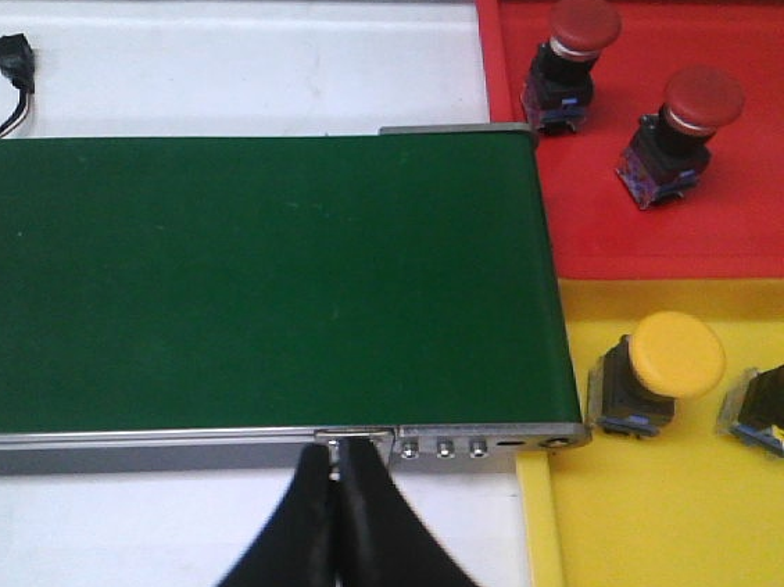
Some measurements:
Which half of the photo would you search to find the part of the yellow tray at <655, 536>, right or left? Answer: Right.
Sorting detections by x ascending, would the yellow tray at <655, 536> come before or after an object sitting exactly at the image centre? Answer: After.
